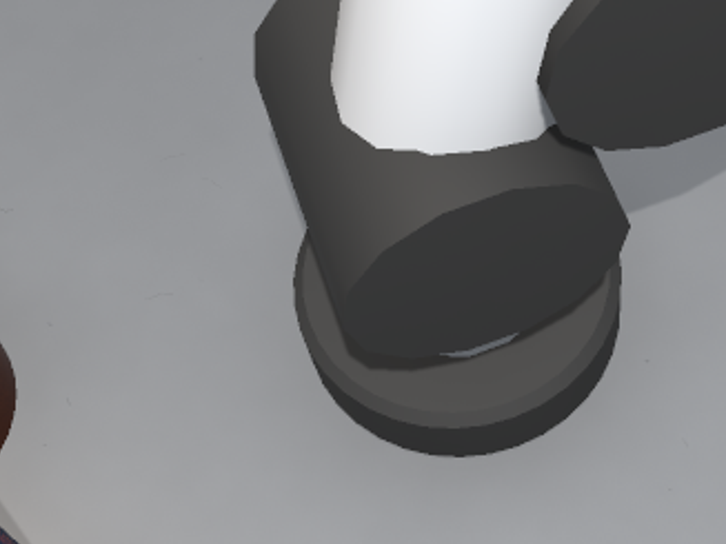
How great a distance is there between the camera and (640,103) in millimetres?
395

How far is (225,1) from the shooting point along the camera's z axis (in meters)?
0.64

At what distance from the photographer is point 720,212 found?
56.1 cm

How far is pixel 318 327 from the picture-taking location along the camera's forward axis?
0.52 metres
